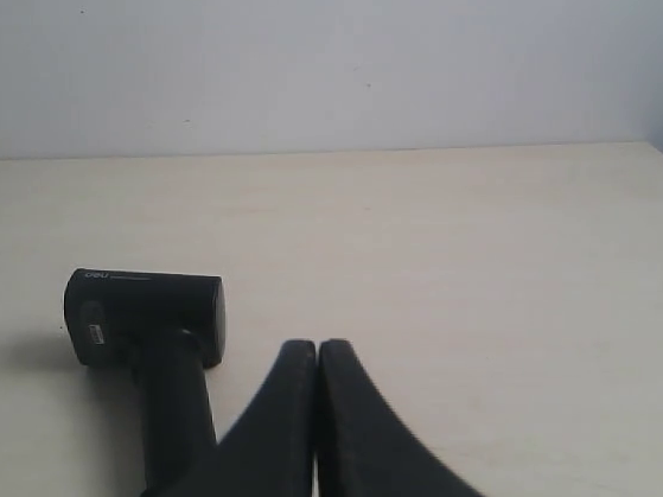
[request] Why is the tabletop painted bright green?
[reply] It isn't green; it's a pale beige.
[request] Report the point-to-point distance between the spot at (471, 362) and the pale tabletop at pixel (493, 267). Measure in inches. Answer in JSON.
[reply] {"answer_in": 4.6}
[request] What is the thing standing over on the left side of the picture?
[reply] It looks like a black handheld barcode scanner.
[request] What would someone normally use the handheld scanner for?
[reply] It is normally used to read barcodes on products or packages.
